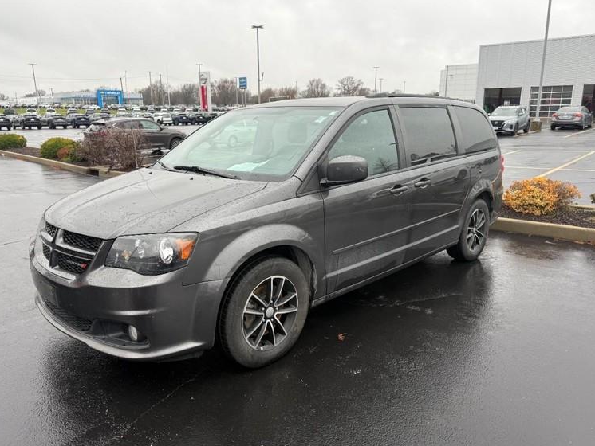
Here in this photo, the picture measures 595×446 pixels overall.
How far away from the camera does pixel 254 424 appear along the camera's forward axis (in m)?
2.75

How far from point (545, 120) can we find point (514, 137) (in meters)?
18.9

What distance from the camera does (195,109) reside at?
79.6 metres

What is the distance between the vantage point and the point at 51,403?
9.69ft

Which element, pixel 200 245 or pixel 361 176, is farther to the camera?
pixel 361 176

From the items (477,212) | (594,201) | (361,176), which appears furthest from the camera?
(594,201)

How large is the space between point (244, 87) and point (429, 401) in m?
56.5

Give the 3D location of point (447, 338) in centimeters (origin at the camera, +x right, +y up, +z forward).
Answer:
(120, -93, 377)

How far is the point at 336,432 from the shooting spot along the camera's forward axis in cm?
268

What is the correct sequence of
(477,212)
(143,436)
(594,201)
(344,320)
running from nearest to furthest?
(143,436) < (344,320) < (477,212) < (594,201)

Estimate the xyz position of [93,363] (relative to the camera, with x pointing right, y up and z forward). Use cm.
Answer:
(-148, -102, 341)

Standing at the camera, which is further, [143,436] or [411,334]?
[411,334]

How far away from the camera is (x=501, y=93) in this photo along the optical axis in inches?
1891

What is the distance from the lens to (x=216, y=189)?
328 cm

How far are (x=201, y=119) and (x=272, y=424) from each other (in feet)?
180

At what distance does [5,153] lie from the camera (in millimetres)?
19108

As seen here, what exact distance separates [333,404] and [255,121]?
8.34 feet

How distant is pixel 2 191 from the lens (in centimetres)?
1048

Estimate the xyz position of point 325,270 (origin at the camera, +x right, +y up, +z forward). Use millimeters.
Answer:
(216, -363, 3598)

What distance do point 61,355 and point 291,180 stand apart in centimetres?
217

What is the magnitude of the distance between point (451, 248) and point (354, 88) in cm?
7240

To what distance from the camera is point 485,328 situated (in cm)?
395

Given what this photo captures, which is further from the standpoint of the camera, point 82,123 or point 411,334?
point 82,123
